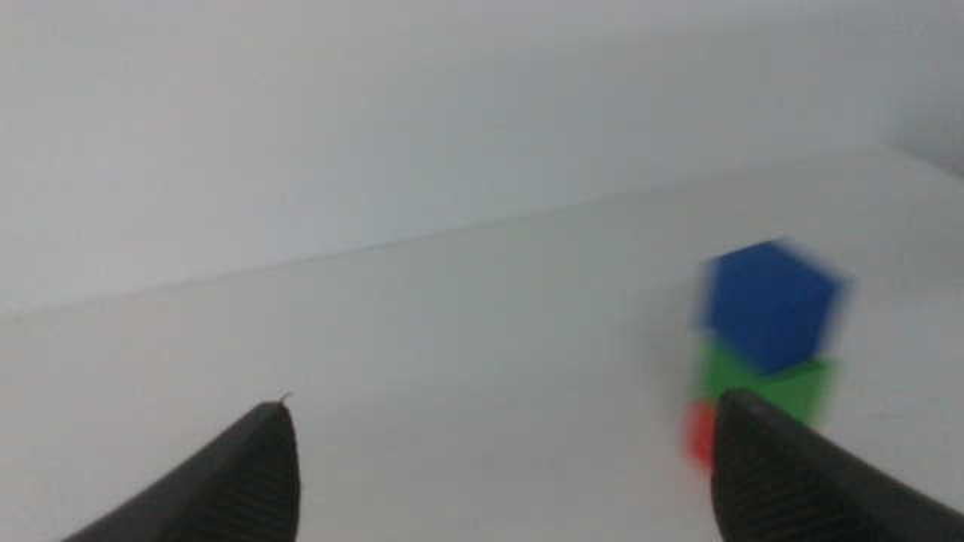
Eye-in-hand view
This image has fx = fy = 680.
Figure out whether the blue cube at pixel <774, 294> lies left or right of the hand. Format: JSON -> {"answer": "right"}
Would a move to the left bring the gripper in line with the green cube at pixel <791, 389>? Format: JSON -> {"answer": false}
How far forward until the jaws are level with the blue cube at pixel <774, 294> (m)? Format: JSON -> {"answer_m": 0.224}
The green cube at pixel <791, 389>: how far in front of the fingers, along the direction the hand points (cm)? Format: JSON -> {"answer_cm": 22.7}
